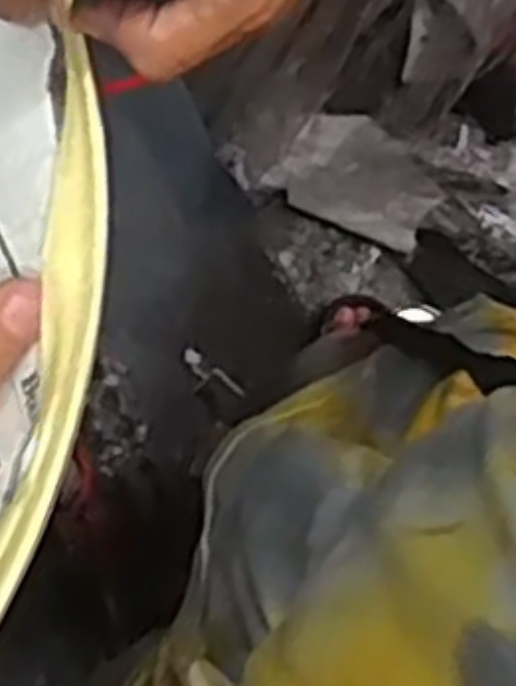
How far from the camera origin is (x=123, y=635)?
1283 millimetres

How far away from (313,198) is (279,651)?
3.285ft

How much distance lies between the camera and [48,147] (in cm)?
36.6

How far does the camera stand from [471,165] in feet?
4.36

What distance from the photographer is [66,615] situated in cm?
126.1

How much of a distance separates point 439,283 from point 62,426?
1113 mm

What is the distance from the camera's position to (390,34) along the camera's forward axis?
1216 millimetres

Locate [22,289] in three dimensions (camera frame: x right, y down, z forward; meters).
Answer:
(-0.067, -0.015, 0.350)

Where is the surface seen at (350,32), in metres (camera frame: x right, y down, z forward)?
(0.089, -0.294, 1.163)

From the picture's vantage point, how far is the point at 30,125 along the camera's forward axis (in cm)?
36.9

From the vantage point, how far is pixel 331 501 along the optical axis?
600 mm

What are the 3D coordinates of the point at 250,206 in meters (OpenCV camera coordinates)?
(-0.009, -0.157, 1.420)

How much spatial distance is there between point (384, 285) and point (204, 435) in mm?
272

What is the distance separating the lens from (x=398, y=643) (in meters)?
0.40

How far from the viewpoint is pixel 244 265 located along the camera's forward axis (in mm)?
1415
